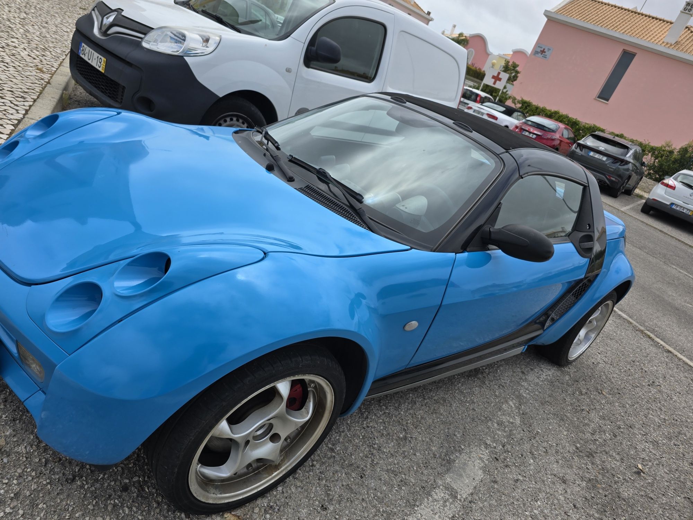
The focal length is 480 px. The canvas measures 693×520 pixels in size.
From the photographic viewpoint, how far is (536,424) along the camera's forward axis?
2988mm

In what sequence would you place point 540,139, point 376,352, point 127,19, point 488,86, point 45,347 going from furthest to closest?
point 488,86
point 540,139
point 127,19
point 376,352
point 45,347

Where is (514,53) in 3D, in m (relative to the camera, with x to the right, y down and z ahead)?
(17.72, -21.78, 51.16)

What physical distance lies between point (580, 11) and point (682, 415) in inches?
1087

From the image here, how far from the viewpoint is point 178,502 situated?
1652 millimetres

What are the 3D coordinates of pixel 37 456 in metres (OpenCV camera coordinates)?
(-1.15, 0.73, 1.80)

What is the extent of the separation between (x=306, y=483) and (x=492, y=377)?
5.57ft

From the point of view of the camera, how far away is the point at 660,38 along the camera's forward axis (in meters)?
23.6

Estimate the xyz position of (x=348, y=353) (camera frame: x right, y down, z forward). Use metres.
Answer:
(0.01, 0.37, 1.94)

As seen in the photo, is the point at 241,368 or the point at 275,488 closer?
the point at 241,368

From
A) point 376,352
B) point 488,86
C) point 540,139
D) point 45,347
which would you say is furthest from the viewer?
point 488,86

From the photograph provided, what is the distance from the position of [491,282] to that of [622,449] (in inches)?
64.3

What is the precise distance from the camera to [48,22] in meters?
7.85

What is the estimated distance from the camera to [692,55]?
21.8m

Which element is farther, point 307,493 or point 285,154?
point 285,154

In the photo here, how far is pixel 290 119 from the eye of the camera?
2.97 m

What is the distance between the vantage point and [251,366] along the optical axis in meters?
1.57

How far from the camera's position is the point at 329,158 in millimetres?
2537

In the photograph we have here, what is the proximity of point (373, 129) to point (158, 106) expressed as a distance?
6.98 ft

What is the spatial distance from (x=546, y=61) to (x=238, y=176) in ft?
91.8

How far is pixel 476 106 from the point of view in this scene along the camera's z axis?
15.8m

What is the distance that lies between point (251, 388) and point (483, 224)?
4.29 feet

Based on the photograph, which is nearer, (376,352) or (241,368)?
(241,368)
